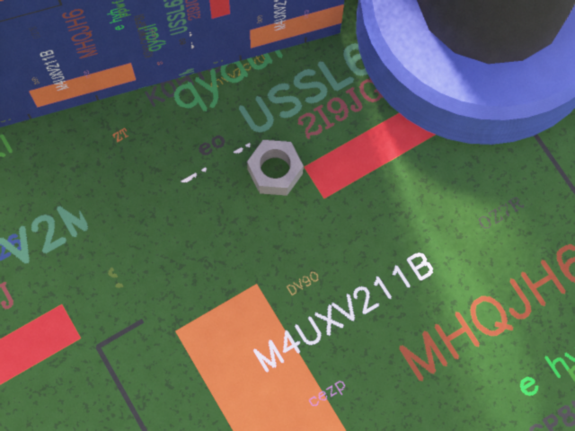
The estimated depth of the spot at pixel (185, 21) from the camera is forty-three centimetres.
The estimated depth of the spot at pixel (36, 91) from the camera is forty-five centimetres.
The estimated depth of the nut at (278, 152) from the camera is forty-six centimetres.
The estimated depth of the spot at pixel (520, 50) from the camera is forty-three centimetres.
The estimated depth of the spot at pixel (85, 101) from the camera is forty-seven centimetres.
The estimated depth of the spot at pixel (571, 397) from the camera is forty-four centimetres.
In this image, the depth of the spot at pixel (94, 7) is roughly forty centimetres.
